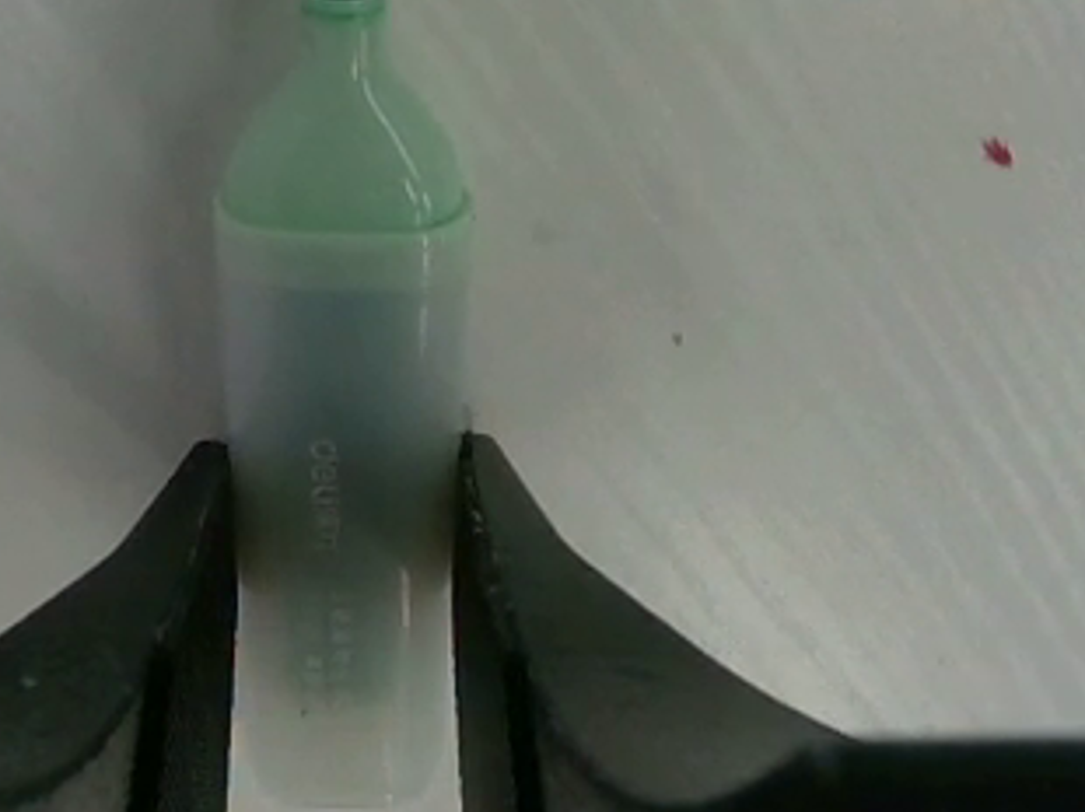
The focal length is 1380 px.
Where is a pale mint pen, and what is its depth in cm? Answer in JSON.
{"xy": [341, 194], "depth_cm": 12.5}
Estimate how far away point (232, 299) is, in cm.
13.3
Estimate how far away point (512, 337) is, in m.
0.146
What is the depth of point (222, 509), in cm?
12.7
